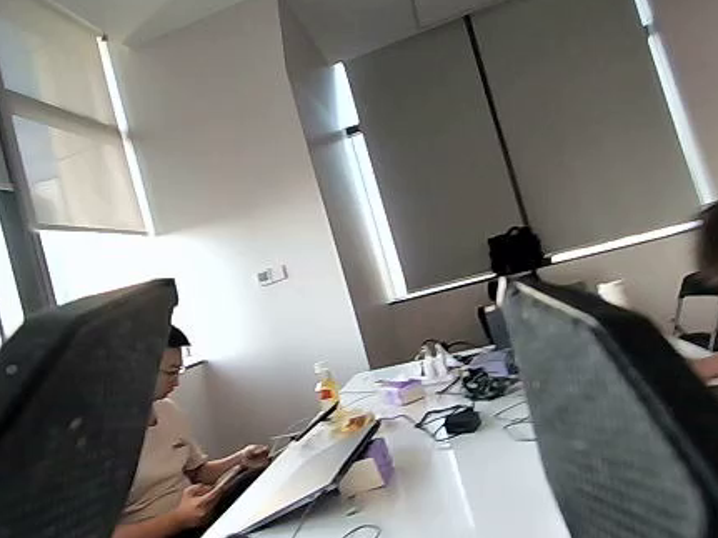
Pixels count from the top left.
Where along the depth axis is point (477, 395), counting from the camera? Somewhere near 1366 millimetres.
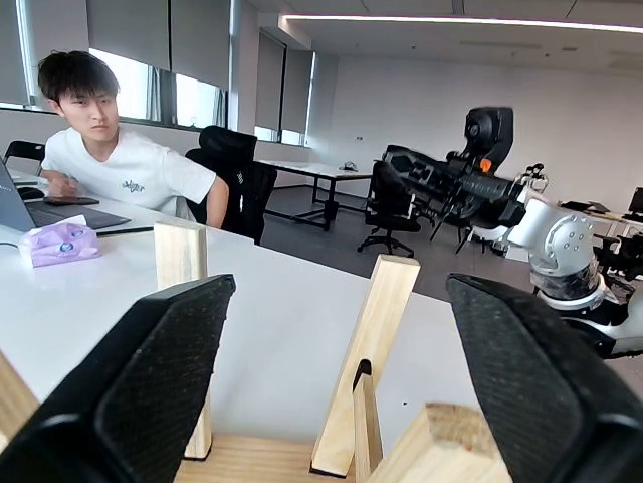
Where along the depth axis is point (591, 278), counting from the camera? Somewhere near 319 millimetres.
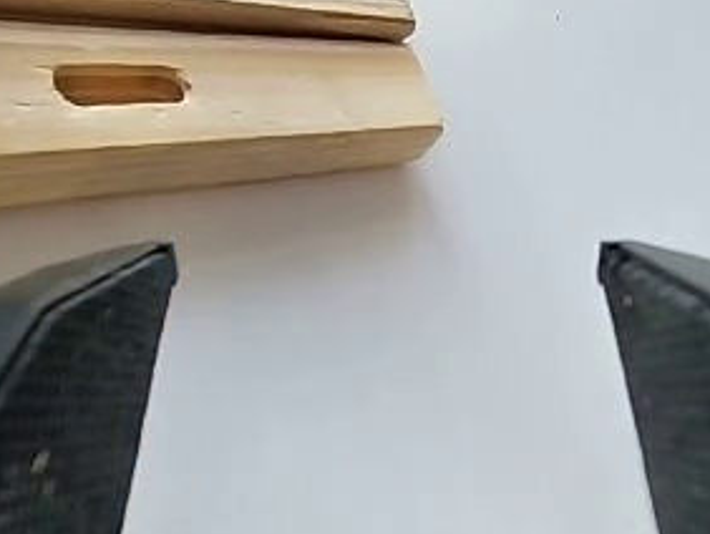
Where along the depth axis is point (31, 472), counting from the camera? Somewhere near 71 millimetres.
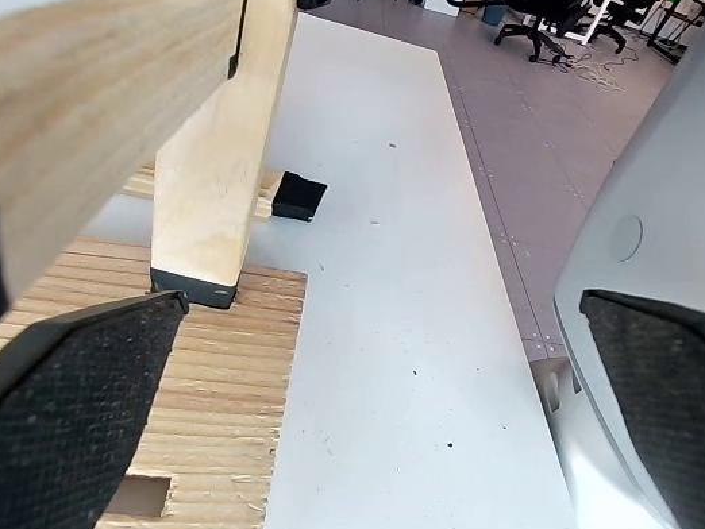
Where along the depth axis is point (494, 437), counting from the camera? Somewhere near 202 millimetres.
